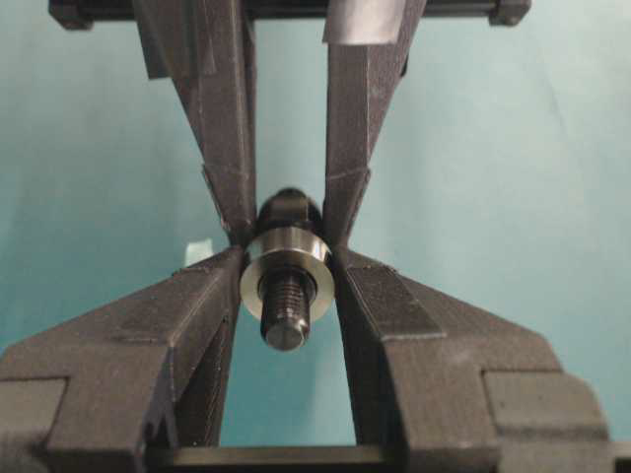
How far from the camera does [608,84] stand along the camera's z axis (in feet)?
1.12

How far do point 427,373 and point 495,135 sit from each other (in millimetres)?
259

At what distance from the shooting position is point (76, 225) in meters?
0.26

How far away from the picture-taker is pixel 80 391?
0.07 m

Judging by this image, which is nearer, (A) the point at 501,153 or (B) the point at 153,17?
(B) the point at 153,17

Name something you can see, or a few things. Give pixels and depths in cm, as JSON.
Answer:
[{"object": "silver washer", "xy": [286, 274], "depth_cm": 15.0}]

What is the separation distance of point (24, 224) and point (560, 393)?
239 millimetres

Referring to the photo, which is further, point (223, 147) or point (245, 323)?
point (245, 323)

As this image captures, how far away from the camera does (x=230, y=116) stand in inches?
5.13

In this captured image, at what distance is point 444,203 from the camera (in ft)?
0.94

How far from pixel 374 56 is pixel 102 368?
3.11 inches

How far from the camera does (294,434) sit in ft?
0.78

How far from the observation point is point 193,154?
0.939ft

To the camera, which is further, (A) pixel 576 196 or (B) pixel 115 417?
(A) pixel 576 196

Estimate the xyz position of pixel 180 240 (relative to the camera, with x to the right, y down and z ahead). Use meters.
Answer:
(-0.052, 0.004, 0.263)

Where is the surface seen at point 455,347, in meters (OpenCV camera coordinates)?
(0.019, 0.015, 0.081)

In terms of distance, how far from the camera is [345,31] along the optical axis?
12.1 cm
